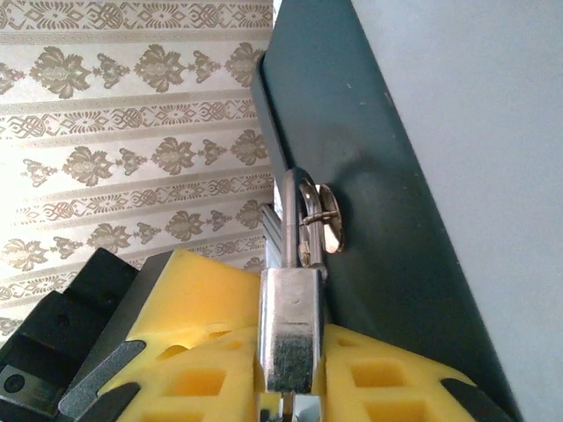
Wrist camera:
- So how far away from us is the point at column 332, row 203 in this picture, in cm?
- Roughly 10.6 cm from the viewpoint.
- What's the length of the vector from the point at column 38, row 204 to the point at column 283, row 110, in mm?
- Looks like 569 mm.
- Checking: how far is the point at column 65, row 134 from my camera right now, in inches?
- It's roughly 20.2 in from the lens.
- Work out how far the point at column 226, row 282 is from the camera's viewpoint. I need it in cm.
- I'd say 10.2 cm.
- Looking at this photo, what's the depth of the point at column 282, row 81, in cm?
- Approximately 13.1 cm.
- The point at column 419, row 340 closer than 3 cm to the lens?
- No
